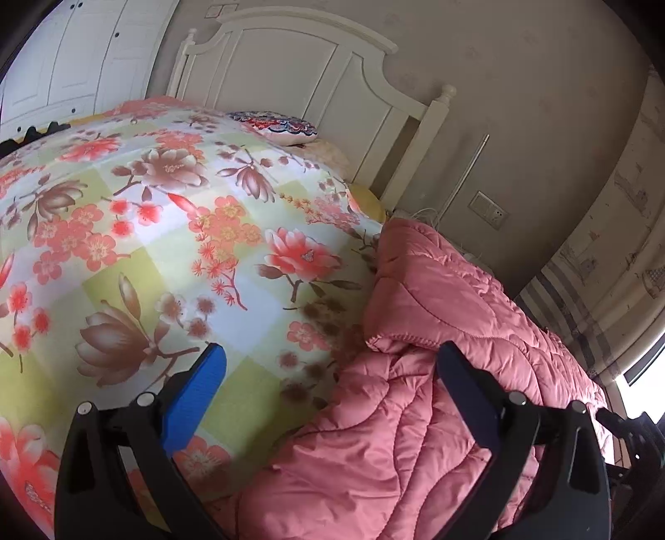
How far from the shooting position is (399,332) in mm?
154

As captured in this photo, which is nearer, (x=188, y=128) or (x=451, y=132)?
(x=188, y=128)

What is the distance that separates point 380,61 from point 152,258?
106.2 centimetres

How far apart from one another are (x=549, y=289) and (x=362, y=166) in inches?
34.23

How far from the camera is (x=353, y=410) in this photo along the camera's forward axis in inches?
4.56

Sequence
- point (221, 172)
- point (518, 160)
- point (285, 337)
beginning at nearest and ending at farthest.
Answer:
point (285, 337)
point (221, 172)
point (518, 160)

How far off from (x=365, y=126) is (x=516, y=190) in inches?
26.78

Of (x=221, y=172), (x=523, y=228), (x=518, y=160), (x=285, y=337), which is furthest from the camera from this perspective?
(x=523, y=228)

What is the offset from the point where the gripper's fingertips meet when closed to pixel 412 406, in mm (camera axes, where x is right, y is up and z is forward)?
(48, -44, 1)

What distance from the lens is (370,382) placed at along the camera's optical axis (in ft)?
0.437

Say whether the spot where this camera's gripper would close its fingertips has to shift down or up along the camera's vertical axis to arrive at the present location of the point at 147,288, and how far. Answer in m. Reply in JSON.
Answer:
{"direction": "up", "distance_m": 0.025}

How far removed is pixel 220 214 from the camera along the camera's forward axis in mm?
214

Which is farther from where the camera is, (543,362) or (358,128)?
(358,128)

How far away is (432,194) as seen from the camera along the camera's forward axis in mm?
961

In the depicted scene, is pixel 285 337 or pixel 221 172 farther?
pixel 221 172

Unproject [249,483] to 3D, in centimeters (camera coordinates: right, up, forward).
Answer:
(-3.9, -10.1, 8.7)

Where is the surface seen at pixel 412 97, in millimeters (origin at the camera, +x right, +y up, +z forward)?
(319, 688, 798)

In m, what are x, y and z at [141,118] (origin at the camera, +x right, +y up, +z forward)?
(-0.273, 0.223, 0.241)

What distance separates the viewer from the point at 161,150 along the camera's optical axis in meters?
0.202

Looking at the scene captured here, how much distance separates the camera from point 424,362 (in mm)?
155

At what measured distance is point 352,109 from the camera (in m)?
0.879

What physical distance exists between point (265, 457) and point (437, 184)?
41.55 inches

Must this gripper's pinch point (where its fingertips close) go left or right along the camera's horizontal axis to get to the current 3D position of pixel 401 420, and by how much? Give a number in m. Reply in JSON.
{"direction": "right", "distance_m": 0.039}

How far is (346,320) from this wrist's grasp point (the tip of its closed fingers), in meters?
0.084

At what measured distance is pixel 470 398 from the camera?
74 millimetres

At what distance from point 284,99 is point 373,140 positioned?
0.442 m

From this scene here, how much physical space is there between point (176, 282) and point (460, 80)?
3.641 feet
